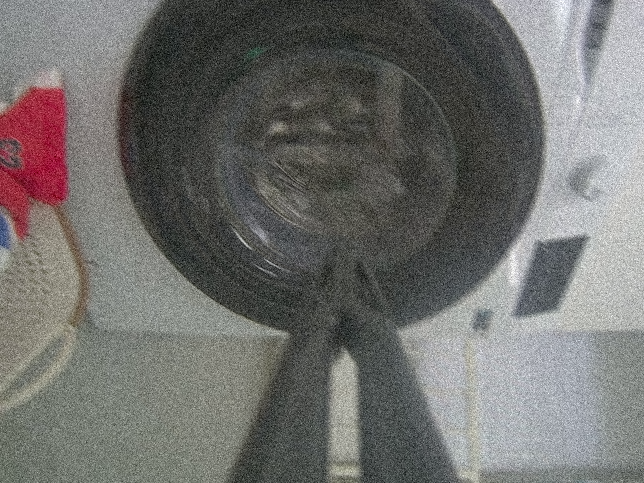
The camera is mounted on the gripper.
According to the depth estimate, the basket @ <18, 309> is 47 centimetres from the camera.
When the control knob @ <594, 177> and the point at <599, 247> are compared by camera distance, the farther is the point at <599, 247>.
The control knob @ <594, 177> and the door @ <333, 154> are 34 centimetres apart.
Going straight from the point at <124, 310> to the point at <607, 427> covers 186 centimetres.
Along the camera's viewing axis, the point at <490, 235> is 42 centimetres out.
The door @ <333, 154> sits 47 centimetres from the camera.
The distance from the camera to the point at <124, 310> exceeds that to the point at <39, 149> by 24 centimetres.
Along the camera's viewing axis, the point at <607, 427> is 134 centimetres out.
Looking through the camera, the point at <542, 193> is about 43 centimetres away.
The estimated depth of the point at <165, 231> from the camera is 46 centimetres.
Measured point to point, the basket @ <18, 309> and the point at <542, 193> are 70 centimetres apart.
